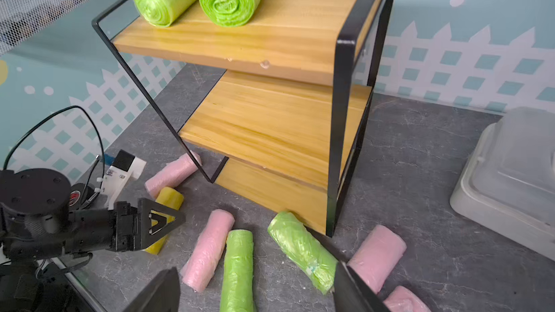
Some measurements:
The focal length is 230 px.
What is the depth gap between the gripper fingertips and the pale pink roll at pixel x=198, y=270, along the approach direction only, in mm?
Approximately 215 mm.
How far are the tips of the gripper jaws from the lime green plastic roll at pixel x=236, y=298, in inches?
Approximately 13 in.
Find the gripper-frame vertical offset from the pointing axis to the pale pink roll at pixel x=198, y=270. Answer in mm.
Down 260 mm.
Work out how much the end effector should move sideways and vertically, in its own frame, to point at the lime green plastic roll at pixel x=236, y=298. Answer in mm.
Left 29 mm, down 267 mm.
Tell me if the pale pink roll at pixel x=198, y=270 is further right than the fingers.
No.
